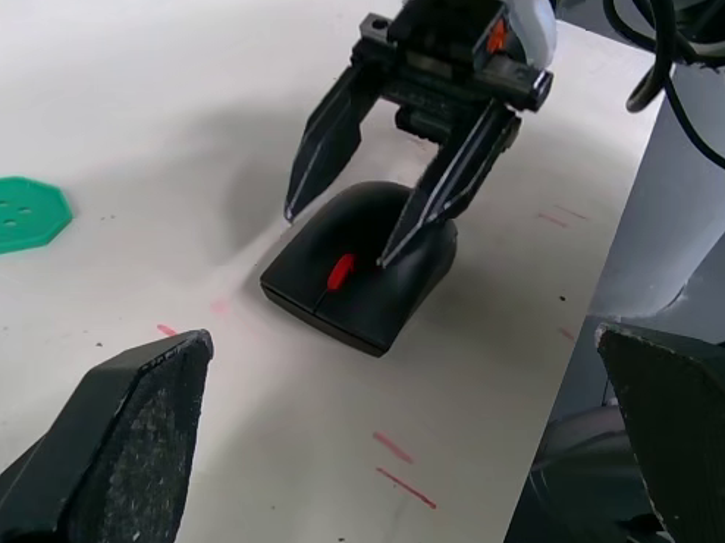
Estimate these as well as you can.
<question>camera distance: pixel (515, 53) less than pixel (307, 482)? (yes/no)</question>
<answer>no</answer>
<question>the camera and the mouse cover at pixel (366, 282) less than 34 centimeters apart? (yes/no)</question>
<answer>yes</answer>
<question>What's the distance to pixel (47, 344) from the camera position, in centimeters? No need to be exact.</question>
<answer>18</answer>
<question>What is the Euclidean distance between pixel (47, 344) and pixel (479, 304), in centimeters? No need to be exact.</question>
<answer>17</answer>
<question>From the mouse cover at pixel (366, 282), how far is pixel (75, 194), in centimeters? No need to be exact.</question>
<answer>13</answer>
<question>Okay, how far behind pixel (662, 433) does pixel (479, 304) sit, in centimeters? No need to be exact.</question>
<answer>17</answer>
<question>From where this photo was taken, how far away is pixel (335, 314), in centimeters? No need to be exact.</question>
<answer>22</answer>
